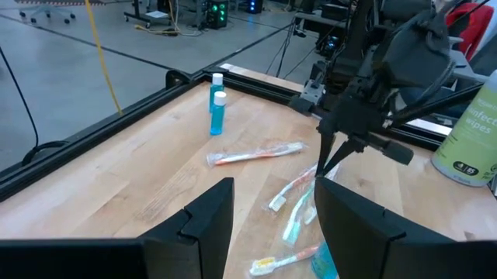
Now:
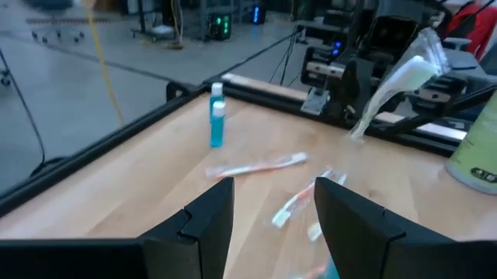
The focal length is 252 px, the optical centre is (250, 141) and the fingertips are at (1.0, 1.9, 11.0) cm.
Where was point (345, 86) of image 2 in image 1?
[343, 83]
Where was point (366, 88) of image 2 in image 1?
[361, 84]
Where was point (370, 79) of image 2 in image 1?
[366, 76]
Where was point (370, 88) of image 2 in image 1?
[365, 84]
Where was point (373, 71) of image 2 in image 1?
[371, 69]
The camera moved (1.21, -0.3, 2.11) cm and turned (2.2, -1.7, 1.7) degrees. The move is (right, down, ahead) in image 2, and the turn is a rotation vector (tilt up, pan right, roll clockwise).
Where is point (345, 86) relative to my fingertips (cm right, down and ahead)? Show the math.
In image 1: (343, 83)
Lens distortion: small
Without the rotation = (343, 83) rotated by (-2.2, 1.7, -1.7) degrees = (349, 90)
Parallax in x = 349 − 345 = 4 px, too small to triangulate
Estimated depth ≈ 31.9 cm
Right of the camera = (x − centre x) × depth / focal length = (345 − 250) × 31.9 / 252 = 12.0 cm
Down from the camera = (y − centre y) × depth / focal length = (86 − 141) × 31.9 / 252 = -7.0 cm
From the fingertips = (right, down, depth) − fingertips = (12.0, -7.0, 31.9) − (1.0, 1.9, 11.0) = (11.0, -8.9, 20.9) cm
Between the fingers? no
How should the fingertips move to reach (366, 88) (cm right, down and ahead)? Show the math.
In image 1: (361, 84)
Lens distortion: small
Without the rotation = (361, 84) rotated by (-2.2, 1.7, -1.7) degrees = (367, 90)
Parallax in y = 90 − 88 = 2 px, too small to triangulate
Estimated depth ≈ 29.3 cm
Right of the camera = (x − centre x) × depth / focal length = (366 − 250) × 29.3 / 252 = 13.5 cm
Down from the camera = (y − centre y) × depth / focal length = (88 − 141) × 29.3 / 252 = -6.2 cm
From the fingertips = (right, down, depth) − fingertips = (13.5, -6.2, 29.3) − (1.0, 1.9, 11.0) = (12.5, -8.1, 18.3) cm
Between the fingers? no
